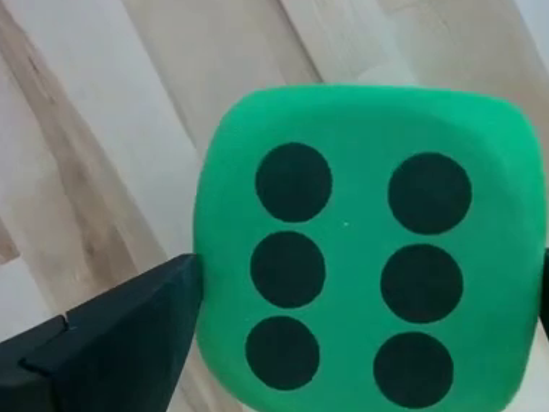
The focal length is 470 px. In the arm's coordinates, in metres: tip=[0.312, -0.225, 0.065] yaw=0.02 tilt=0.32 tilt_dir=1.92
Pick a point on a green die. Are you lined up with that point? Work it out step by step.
Green die: pixel (372, 210)
Going straight down, the gripper lands at: (377, 280)
Error right in the picture ≈ -0.002 m
Error up in the picture ≈ 0.018 m
Picture right, in the arm's axes = (cos(yaw), sin(yaw)) = (cos(0.02), sin(0.02)) = (1.000, 0.020)
Picture up, in the arm's axes = (-sin(yaw), cos(yaw)) = (-0.020, 1.000)
Move = error right × picture right + error up × picture up = -0.002 × (1.000, 0.020) + 0.018 × (-0.020, 1.000) = (-0.002, 0.018) m
Target = tip + move = (0.312, -0.225) + (-0.002, 0.018) = (0.310, -0.207) m
Length of the move = √((-0.002)² + 0.018²) = 0.018 m
Lined up (within 0.02 m)? 0.018 < 0.02, so yes
